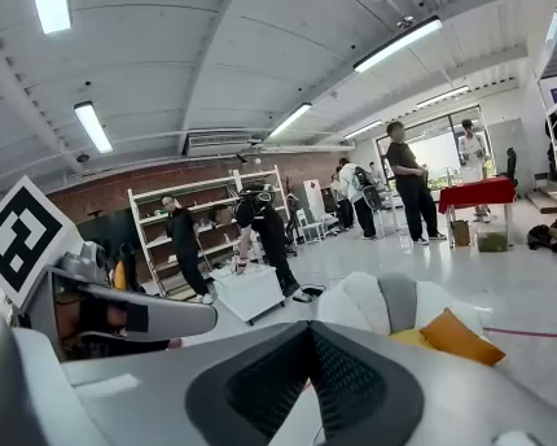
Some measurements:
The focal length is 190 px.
3D distance between the point at [224, 99] and the point at [380, 152]: 4.94 metres.
distance from camera to the point at [412, 157]: 2.21 metres.
d_depth(the point at [292, 105], the point at [254, 270]): 1.37 metres.
depth diff the point at [380, 152] - the point at [202, 215]: 1.43 metres.
the point at [394, 267] depth estimate: 1.95 metres.
the point at [224, 99] range from camera: 2.81 metres.
direct distance the point at [202, 215]–the point at [292, 105]: 2.84 metres.
distance between the point at [254, 270] and the point at [394, 267]: 1.58 metres.
